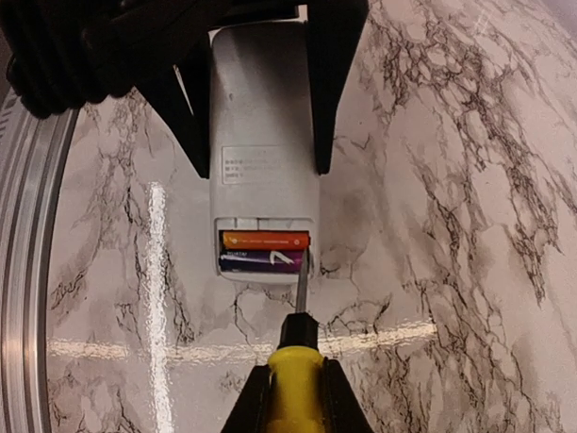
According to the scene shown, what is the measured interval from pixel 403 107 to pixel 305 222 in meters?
0.173

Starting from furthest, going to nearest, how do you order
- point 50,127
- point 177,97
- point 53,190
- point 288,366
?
point 50,127 → point 53,190 → point 177,97 → point 288,366

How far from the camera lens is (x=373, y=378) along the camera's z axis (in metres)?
0.184

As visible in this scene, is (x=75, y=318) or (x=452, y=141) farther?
(x=452, y=141)

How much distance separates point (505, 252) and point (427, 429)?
0.471 feet

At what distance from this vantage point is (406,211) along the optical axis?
0.740ft

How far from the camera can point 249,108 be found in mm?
144

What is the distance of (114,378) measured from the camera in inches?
7.08

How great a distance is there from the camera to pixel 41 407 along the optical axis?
166 mm

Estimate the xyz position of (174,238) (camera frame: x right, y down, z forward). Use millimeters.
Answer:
(-79, 15, 217)

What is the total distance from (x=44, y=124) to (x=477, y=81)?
17.58 inches

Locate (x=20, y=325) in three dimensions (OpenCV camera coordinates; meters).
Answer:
(-0.213, 0.088, 0.187)

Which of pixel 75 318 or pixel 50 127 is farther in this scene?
pixel 50 127

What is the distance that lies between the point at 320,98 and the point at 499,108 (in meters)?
0.257

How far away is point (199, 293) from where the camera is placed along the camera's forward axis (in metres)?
0.204

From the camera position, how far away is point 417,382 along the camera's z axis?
18.3 centimetres

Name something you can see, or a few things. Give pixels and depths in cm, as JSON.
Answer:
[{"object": "purple battery", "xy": [262, 261], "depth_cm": 15.9}, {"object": "yellow screwdriver", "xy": [294, 390], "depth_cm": 8.0}, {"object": "orange battery", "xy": [266, 240], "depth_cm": 15.6}]

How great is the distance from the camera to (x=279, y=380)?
0.276 feet
